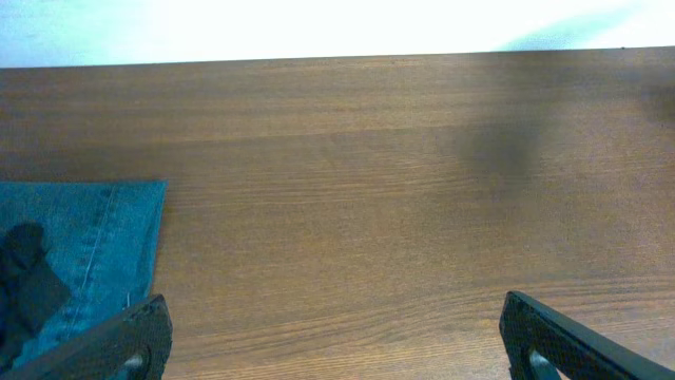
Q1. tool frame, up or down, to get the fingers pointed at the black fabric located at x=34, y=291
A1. down

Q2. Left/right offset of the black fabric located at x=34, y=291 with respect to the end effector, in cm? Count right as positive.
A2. -27.9

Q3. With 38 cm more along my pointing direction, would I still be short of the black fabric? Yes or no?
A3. no

